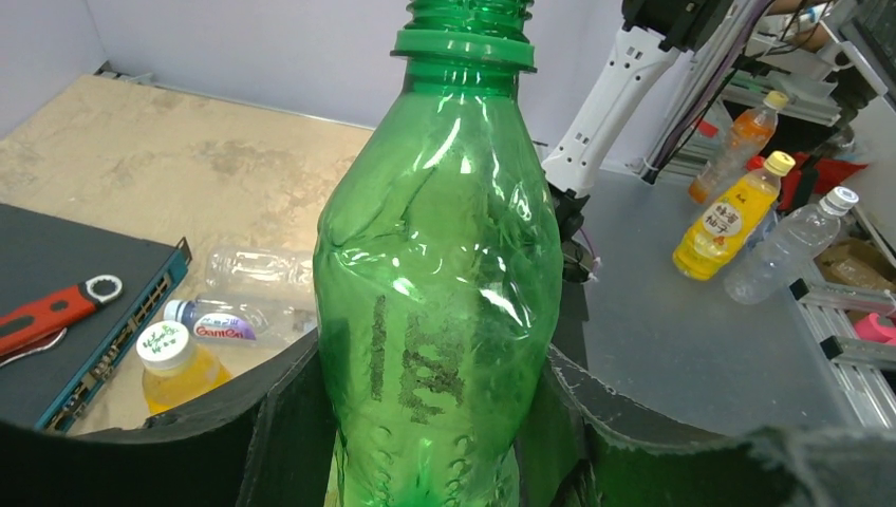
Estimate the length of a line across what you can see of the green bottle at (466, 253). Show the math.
Real size: about 5.6 cm
Edge pixels: (314, 253), (561, 253)
Size in pixels = 561 - 314 = 247 px
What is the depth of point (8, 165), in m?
0.618
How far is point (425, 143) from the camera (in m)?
0.090
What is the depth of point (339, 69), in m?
0.806
